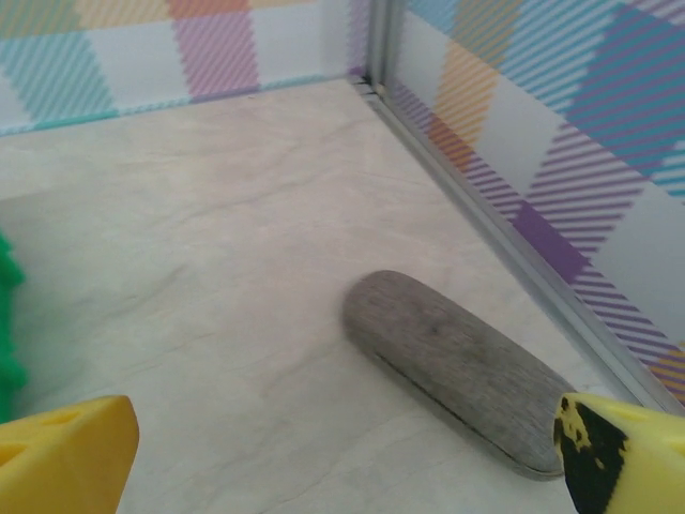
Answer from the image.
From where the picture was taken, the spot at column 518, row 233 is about 0.429 metres away.
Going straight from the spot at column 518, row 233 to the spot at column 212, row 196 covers 0.305 metres.
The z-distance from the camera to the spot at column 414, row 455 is 0.242 metres.
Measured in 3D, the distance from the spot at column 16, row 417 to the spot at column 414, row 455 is 0.238 metres.
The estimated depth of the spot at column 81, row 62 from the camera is 0.449 metres.
